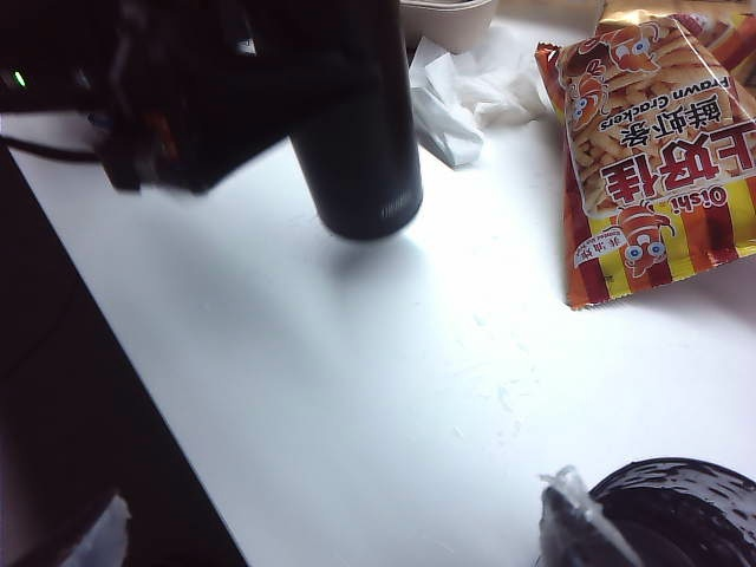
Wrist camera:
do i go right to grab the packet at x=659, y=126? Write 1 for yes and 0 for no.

1

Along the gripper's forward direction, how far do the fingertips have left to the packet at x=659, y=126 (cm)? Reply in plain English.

To be level with the packet at x=659, y=126, the gripper must still advance 23.4 cm.

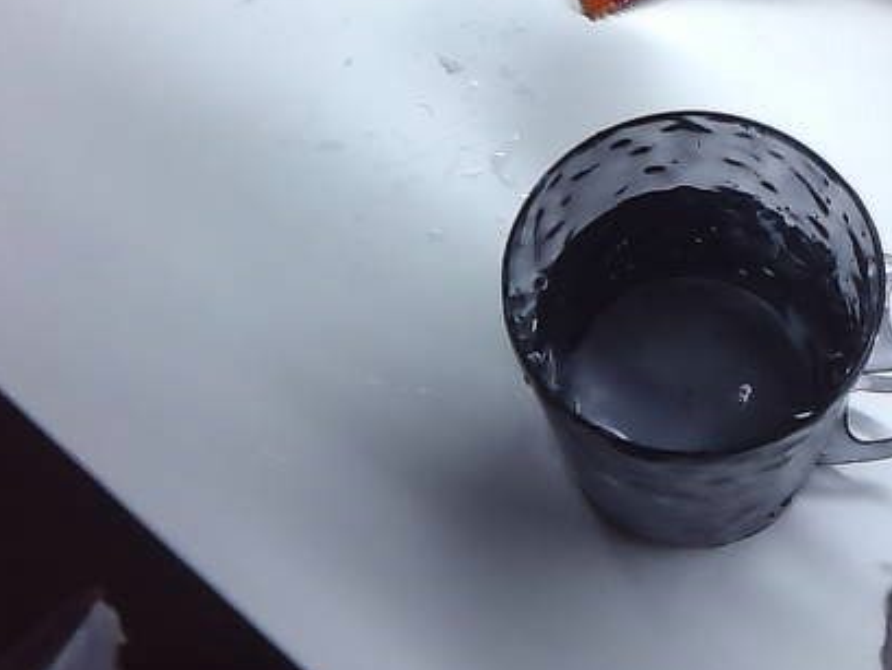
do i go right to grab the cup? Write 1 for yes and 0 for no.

1

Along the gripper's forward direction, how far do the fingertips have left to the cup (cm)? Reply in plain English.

To be level with the cup, the gripper must still advance 16.5 cm.

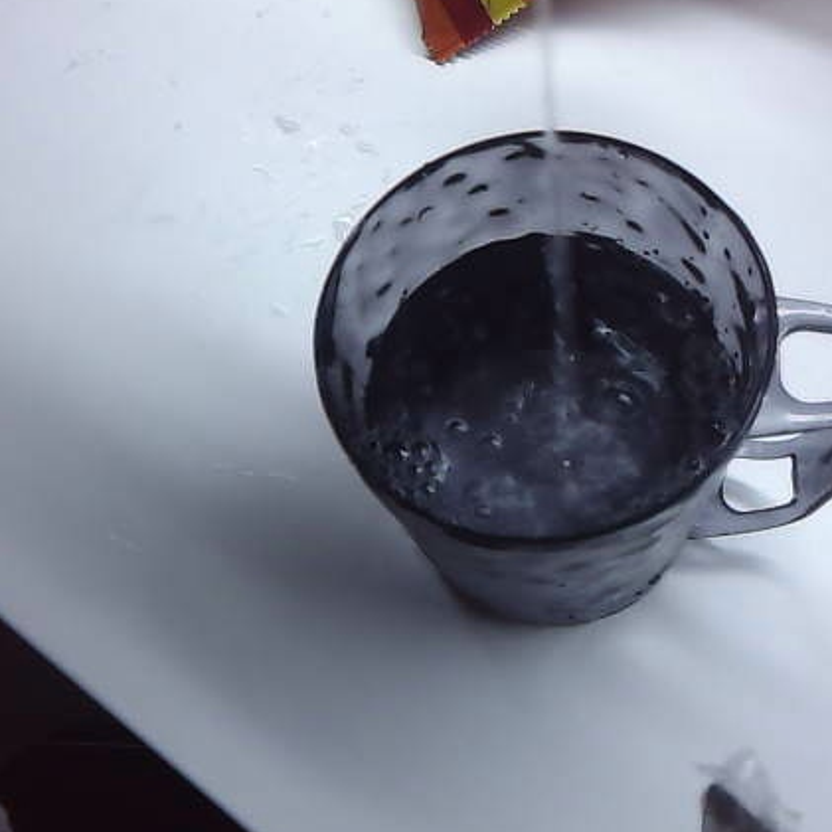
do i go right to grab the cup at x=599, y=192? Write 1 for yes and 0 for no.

1

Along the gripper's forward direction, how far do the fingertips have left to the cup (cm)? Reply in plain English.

To be level with the cup, the gripper must still advance 11.0 cm.

